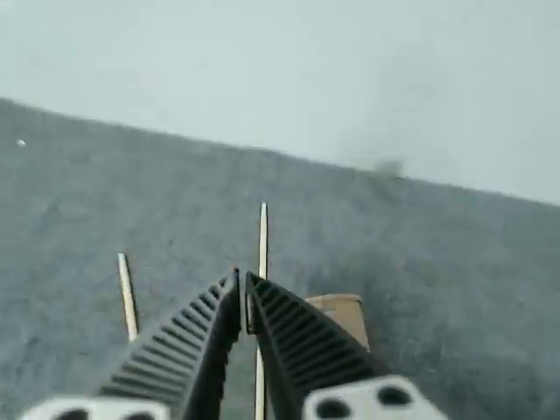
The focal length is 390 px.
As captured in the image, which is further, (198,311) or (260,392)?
(260,392)

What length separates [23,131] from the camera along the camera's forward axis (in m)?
0.40

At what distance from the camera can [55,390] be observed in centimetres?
26.6

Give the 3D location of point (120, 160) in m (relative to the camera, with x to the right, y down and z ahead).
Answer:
(-0.154, -0.050, 0.386)

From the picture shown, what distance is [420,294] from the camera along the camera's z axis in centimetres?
33.0

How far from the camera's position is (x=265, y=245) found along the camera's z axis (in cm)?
34.5

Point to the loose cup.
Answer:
(340, 313)

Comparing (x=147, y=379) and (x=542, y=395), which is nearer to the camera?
(x=147, y=379)

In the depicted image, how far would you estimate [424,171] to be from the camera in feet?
1.39

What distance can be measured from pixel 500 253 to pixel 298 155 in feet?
0.69

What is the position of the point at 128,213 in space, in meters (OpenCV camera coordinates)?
(-0.134, 0.002, 0.352)

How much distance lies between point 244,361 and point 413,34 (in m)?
0.28

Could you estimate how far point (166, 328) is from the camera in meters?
0.10

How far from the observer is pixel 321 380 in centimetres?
8.1

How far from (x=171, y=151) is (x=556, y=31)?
1.122 feet

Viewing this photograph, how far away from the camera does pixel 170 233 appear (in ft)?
1.13

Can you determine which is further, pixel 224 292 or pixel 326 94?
pixel 326 94

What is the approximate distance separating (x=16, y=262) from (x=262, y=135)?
0.25 m
